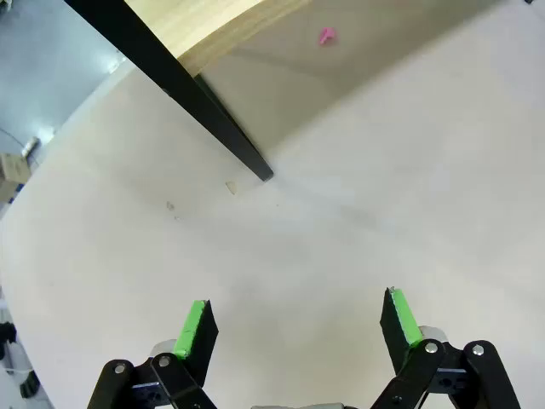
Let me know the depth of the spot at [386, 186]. 0.234 metres
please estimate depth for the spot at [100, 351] 0.262 metres
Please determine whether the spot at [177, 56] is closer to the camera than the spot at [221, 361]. Yep
